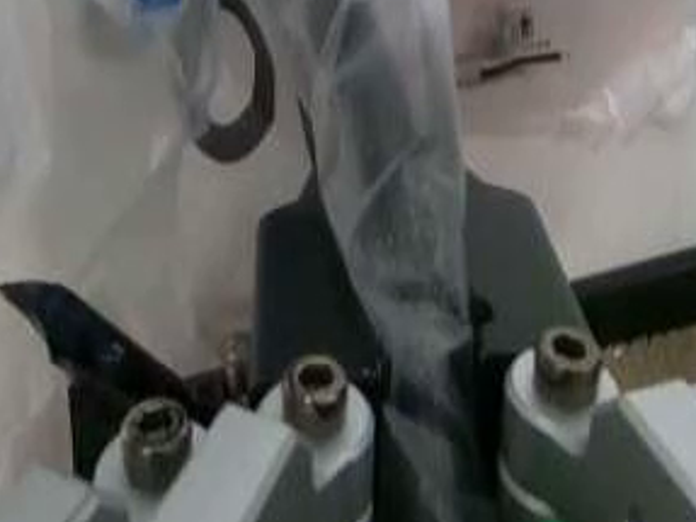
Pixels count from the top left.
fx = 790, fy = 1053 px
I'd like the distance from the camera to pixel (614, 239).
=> 51.8 cm
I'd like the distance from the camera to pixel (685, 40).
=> 35.6 cm
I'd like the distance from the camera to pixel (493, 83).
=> 38.8 cm
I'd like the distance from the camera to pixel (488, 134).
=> 40.6 cm
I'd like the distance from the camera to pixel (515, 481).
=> 9.6 cm
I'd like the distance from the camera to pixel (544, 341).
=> 9.5 cm
